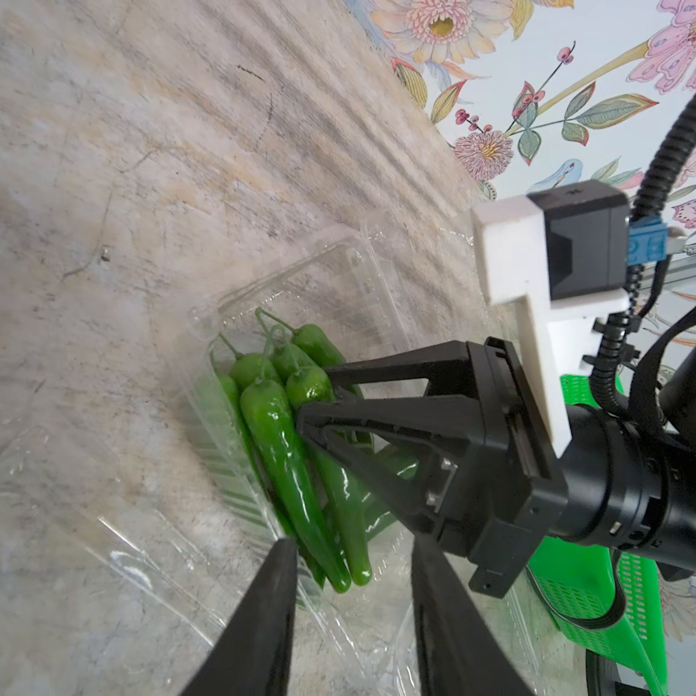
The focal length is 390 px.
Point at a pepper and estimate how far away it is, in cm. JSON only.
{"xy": [264, 404], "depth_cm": 16.0}
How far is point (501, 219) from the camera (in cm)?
12.0
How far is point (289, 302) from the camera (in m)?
0.245
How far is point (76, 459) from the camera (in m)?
0.146
